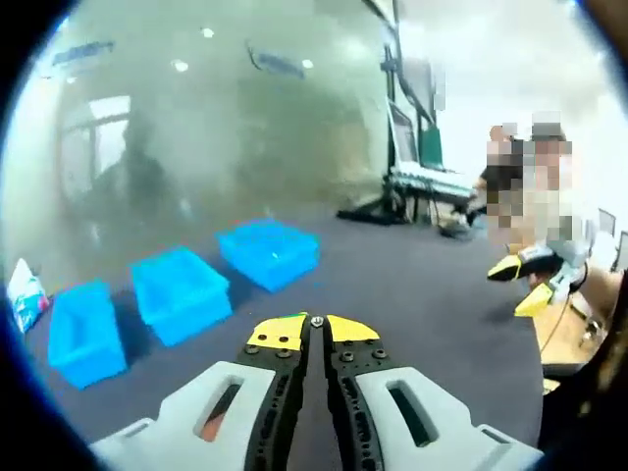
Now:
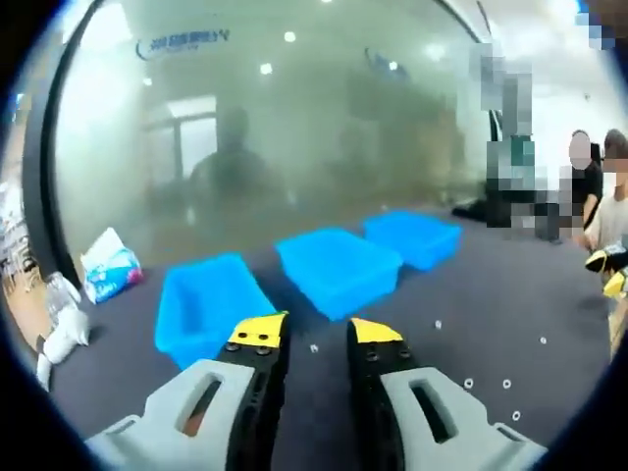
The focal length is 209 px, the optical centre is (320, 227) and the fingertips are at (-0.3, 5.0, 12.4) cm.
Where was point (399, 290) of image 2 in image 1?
[237, 314]
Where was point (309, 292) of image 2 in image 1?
[152, 318]
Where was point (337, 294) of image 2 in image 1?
[169, 322]
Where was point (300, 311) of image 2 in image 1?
[146, 336]
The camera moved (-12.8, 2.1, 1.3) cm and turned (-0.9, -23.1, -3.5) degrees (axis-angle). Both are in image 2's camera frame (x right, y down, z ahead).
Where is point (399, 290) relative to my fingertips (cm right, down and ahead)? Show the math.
Same point in image 1: (237, 314)
Lens distortion: too large to triangulate
Estimated depth ≈ 26.9 cm
Right of the camera ≈ 11.2 cm
Down from the camera ≈ 8.9 cm
Offset = (right, down, depth) - fingertips = (11.2, 8.9, 26.9) - (-0.3, 5.0, 12.4) = (11.5, 3.9, 14.5) cm
Between the fingers? no
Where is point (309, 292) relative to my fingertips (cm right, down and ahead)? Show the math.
Same point in image 1: (152, 318)
Lens distortion: too large to triangulate
Estimated depth ≈ 25.6 cm
Right of the camera ≈ -1.4 cm
Down from the camera ≈ 8.3 cm
Offset = (right, down, depth) - fingertips = (-1.4, 8.3, 25.6) - (-0.3, 5.0, 12.4) = (-1.1, 3.3, 13.2) cm
Between the fingers? no
